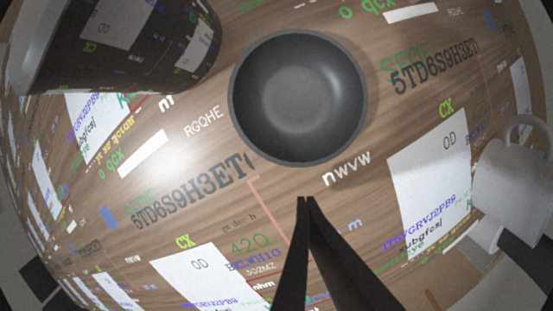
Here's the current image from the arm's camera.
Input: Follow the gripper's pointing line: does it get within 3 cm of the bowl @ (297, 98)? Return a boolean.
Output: False
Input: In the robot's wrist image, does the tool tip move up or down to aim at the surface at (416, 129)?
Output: Shift up, then it points at the surface at (416, 129).
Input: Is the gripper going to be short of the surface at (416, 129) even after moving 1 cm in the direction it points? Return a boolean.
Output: True
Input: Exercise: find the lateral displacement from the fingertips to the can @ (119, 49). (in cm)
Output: It comes to 6.5 cm to the left.
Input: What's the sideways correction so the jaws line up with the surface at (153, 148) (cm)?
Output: Something like 11.4 cm to the left.
